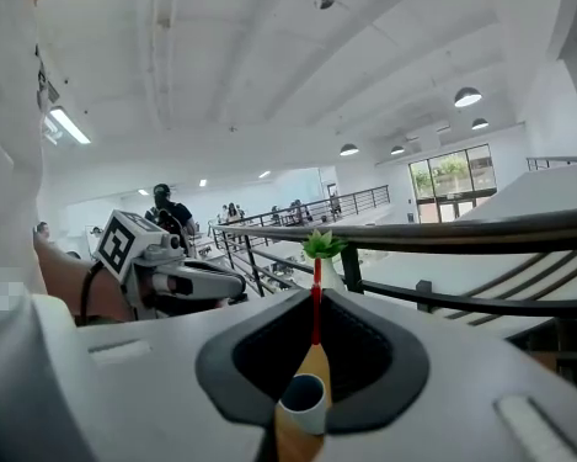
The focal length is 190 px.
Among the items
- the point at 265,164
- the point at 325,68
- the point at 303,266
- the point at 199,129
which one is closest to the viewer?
the point at 303,266

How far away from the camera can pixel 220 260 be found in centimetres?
239.1

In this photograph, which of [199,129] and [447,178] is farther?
[447,178]

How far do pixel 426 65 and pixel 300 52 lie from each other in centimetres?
296.4

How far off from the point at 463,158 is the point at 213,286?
28.037ft

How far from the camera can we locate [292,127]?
17.153ft

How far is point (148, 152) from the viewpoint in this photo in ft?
12.898

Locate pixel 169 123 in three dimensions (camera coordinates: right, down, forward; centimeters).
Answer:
(-295.5, -240.1, 366.5)

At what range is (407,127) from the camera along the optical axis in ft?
17.171

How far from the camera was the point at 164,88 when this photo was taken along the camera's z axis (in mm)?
2441

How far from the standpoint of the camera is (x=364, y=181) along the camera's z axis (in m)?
6.718

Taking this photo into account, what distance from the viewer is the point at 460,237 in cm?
35.4

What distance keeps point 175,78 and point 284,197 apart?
471.6cm

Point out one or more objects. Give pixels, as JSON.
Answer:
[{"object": "small white cup", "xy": [303, 399]}, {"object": "thin red star stick", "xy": [316, 316]}]

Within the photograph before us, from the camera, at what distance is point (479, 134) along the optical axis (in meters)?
3.628

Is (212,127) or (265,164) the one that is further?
(265,164)

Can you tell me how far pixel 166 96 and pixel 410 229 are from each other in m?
4.312

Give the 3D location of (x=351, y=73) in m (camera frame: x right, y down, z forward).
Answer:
(1.333, -3.545, 3.099)
